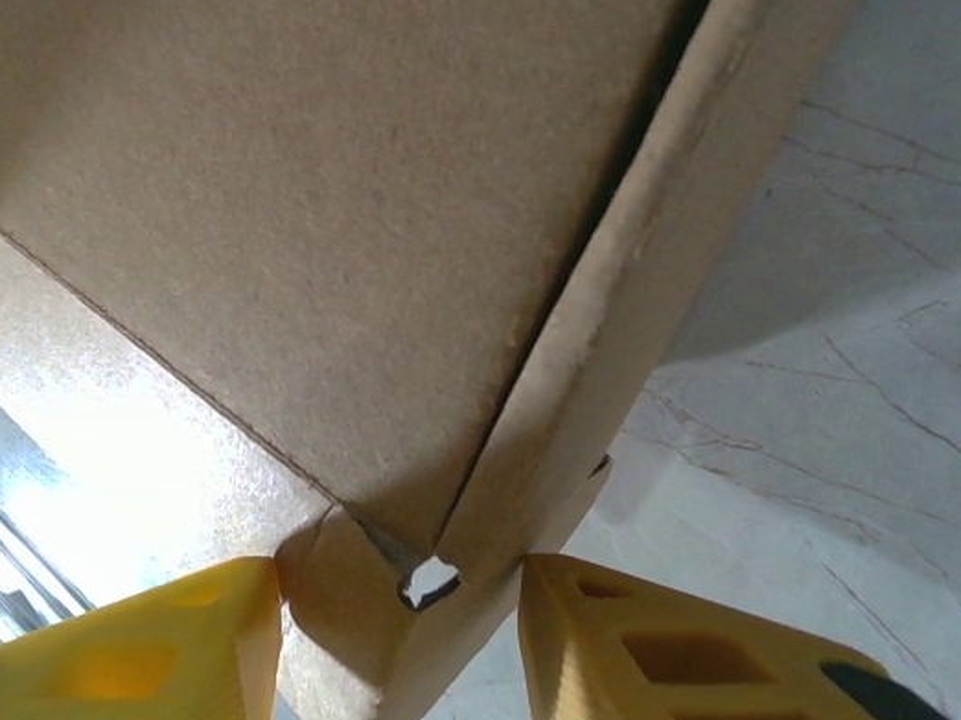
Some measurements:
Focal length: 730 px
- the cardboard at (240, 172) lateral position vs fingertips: 1.6 centimeters to the left
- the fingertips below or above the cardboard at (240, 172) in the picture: below
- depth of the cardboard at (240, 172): 7.2 centimeters
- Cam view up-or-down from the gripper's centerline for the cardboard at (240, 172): up
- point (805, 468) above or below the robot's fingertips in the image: above
